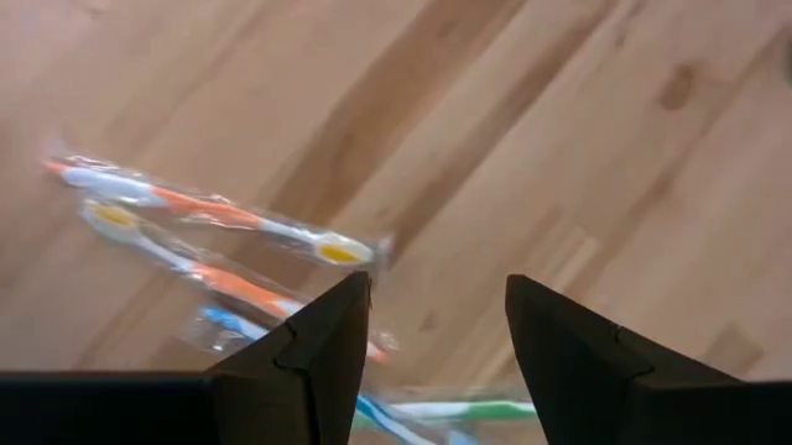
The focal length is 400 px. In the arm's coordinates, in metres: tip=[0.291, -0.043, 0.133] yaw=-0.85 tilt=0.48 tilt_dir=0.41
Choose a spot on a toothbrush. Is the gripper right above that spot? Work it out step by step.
Toothbrush: pixel (337, 249)
Spot straight below the gripper: (382, 282)
Error right in the picture ≈ -0.027 m
Error up in the picture ≈ 0.019 m
Picture right, in the arm's axes = (cos(yaw), sin(yaw)) = (cos(-0.85), sin(-0.85)) = (0.660, -0.751)
Picture up, in the arm's axes = (-sin(yaw), cos(yaw)) = (0.751, 0.660)
Move = error right × picture right + error up × picture up = -0.027 × (0.660, -0.751) + 0.019 × (0.751, 0.660) = (-0.004, 0.033) m
Goal = tip + move = (0.291, -0.043) + (-0.004, 0.033) = (0.287, -0.010) m
Distance to move = √((-0.004)² + 0.033²) = 0.033 m
Lined up (within 0.02 m)? 0.033 ≥ 0.02, so no
